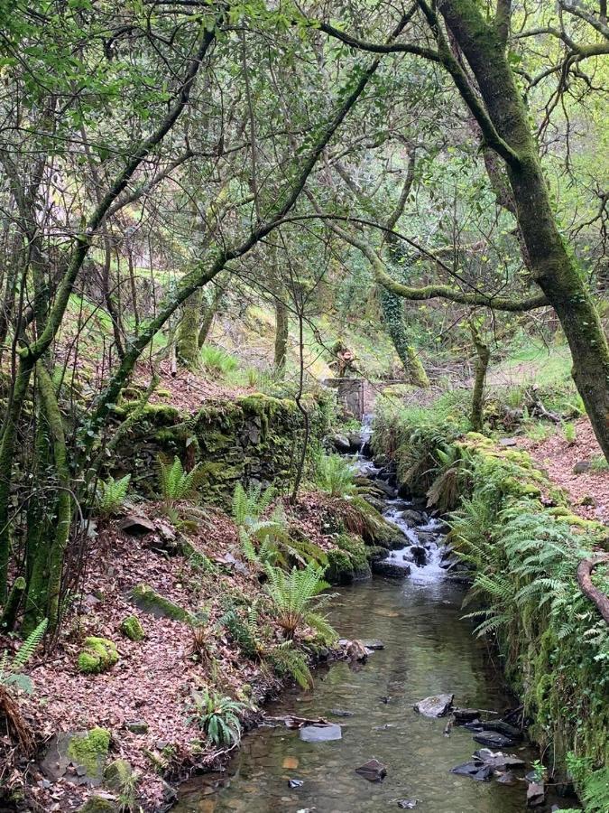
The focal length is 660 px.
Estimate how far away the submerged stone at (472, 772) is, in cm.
481.4
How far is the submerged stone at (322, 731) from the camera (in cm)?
538.7
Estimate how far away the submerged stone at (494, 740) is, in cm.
531.6
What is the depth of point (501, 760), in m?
4.96
